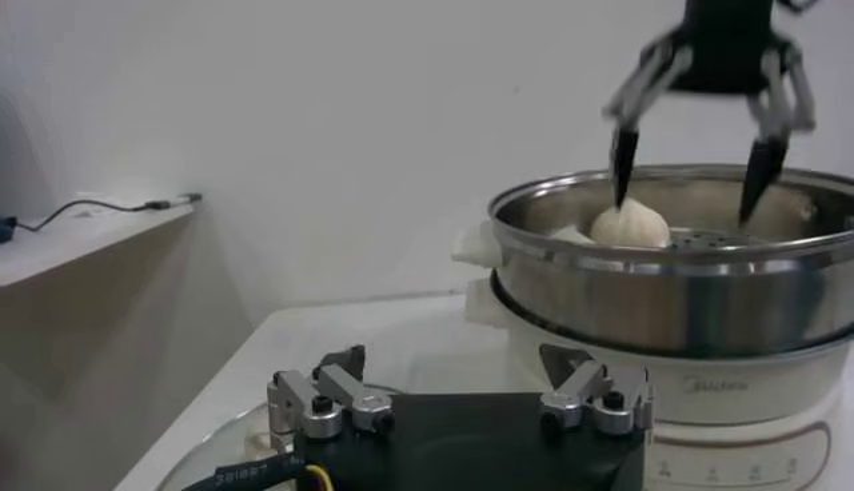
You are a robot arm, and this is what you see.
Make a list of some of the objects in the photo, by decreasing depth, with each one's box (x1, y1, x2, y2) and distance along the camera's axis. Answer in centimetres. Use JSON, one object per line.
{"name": "white steamed bun", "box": [590, 197, 671, 248], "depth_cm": 43.4}
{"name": "white electric cooker", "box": [466, 280, 854, 491], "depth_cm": 28.6}
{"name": "stainless steel steamer pot", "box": [490, 164, 854, 358], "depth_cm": 24.7}

